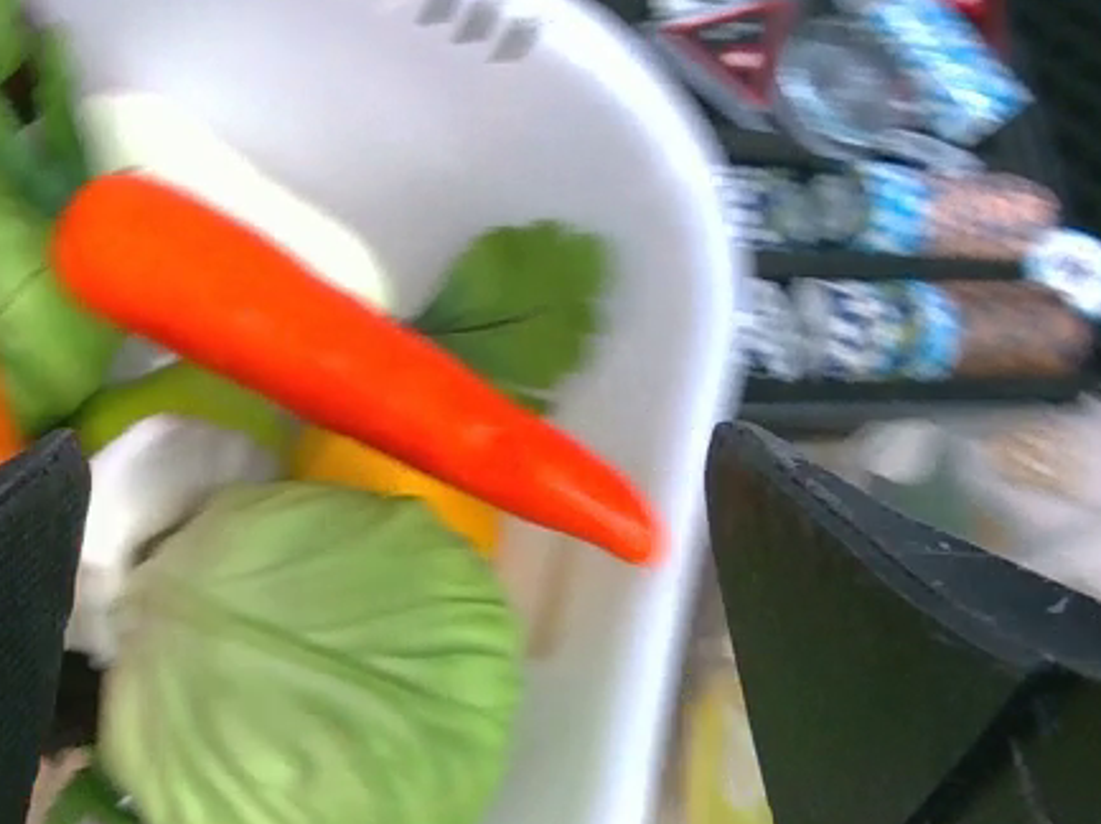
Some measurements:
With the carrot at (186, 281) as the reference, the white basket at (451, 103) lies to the right in the picture.
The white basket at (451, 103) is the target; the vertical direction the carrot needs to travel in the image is up.
